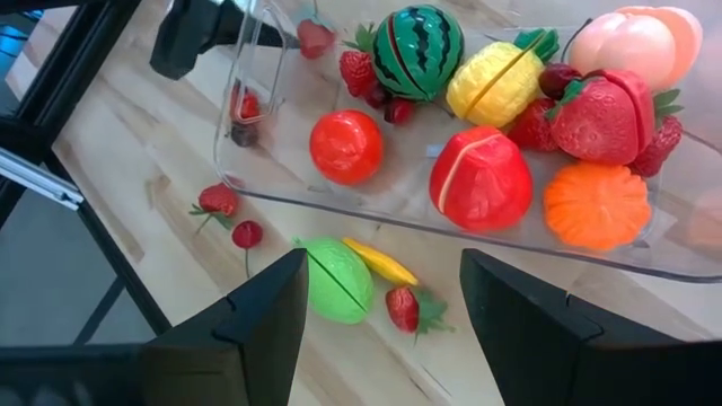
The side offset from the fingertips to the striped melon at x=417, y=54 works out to 2.8 cm right.
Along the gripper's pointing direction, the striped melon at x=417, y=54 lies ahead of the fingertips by 16.4 cm.
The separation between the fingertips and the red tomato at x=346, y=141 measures 16.0 cm.
